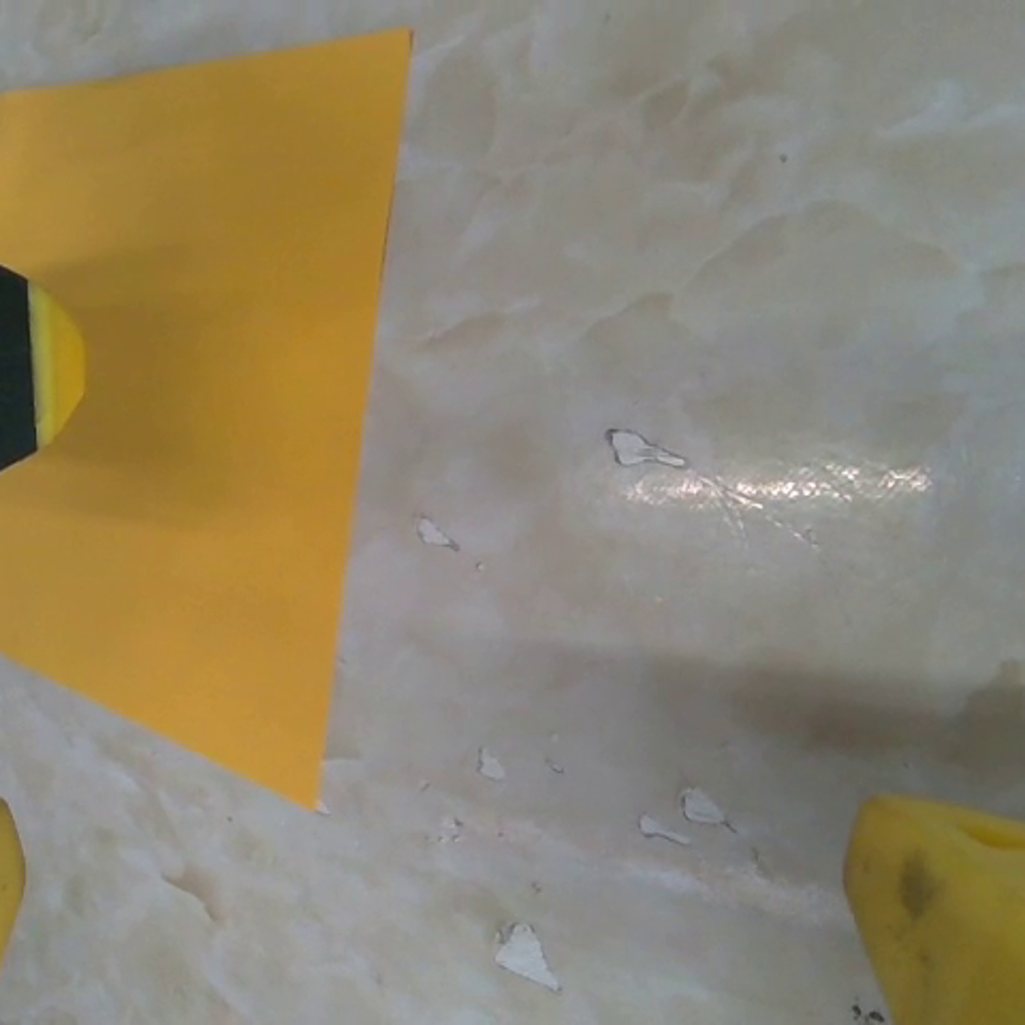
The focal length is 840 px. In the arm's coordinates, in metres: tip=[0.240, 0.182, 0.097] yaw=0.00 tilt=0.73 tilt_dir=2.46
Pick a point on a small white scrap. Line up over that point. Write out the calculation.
Small white scrap: pixel (522, 951)
Where the gripper would land: (688, 693)
Error right in the image ≈ -0.038 m
Error up in the image ≈ -0.064 m
Image right, in the arm's axes = (cos(yaw), sin(yaw)) = (cos(0.00), sin(0.00)) = (1.000, 0.000)
Image up, in the arm's axes = (-sin(yaw), cos(yaw)) = (0.000, 1.000)
Move = error right * image right + error up * image up = -0.038 * (1.000, 0.000) + (-0.064) * (0.000, 1.000) = (-0.038, -0.064) m
New position = tip + move = (0.240, 0.182) + (-0.038, -0.064) = (0.202, 0.118) m
Distance to move = sqrt((-0.038)^2 + (-0.064)^2) = 0.074 m
Lined up before the move (within 0.02 m)? 0.074 >= 0.02, so no
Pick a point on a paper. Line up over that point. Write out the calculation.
Paper: pixel (199, 208)
Where the gripper would land: (688, 693)
Error right in the image ≈ -0.137 m
Error up in the image ≈ 0.122 m
Image right, in the arm's axes = (cos(yaw), sin(yaw)) = (cos(0.00), sin(0.00)) = (1.000, 0.000)
Image up, in the arm's axes = (-sin(yaw), cos(yaw)) = (0.000, 1.000)
Move = error right * image right + error up * image up = -0.137 * (1.000, 0.000) + 0.122 * (0.000, 1.000) = (-0.137, 0.122) m
New position = tip + move = (0.240, 0.182) + (-0.137, 0.122) = (0.103, 0.304) m
Distance to move = sqrt((-0.137)^2 + 0.122^2) = 0.183 m
Lined up before the move (within 0.02 m)? 0.183 >= 0.02, so no
